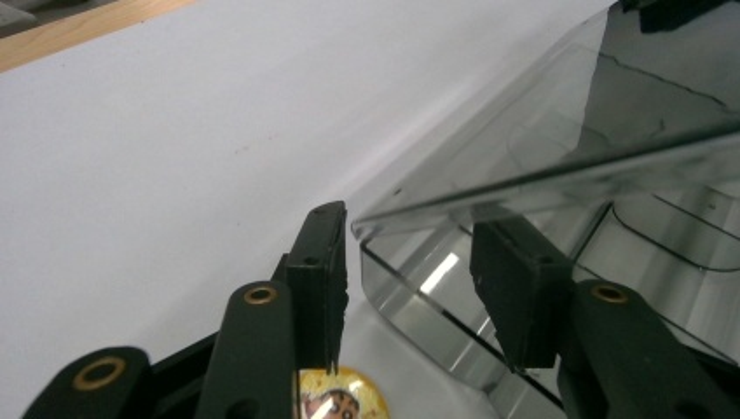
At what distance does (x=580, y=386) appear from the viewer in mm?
64

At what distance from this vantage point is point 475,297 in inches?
6.61

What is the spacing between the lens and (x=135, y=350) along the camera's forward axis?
60mm

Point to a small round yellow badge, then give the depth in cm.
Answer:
[342, 397], 13.8 cm

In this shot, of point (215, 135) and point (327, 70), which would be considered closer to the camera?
point (215, 135)

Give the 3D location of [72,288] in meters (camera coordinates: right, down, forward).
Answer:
(-0.132, 0.035, 0.166)

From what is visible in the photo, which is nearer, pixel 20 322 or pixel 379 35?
pixel 20 322

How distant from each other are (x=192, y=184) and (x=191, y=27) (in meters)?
0.168

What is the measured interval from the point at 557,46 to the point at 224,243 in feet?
0.926

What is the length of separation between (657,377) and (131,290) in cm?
18.5

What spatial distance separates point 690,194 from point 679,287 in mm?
64

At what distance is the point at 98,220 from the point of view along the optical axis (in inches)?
7.38

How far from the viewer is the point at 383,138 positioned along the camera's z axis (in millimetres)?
228

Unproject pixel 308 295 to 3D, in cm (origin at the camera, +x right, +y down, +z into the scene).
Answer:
(-1.2, 1.7, 7.5)

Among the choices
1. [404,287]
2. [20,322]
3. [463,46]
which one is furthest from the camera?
[463,46]

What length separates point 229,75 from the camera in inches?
10.29

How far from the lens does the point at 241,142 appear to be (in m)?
0.223

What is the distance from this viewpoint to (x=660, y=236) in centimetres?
18.9
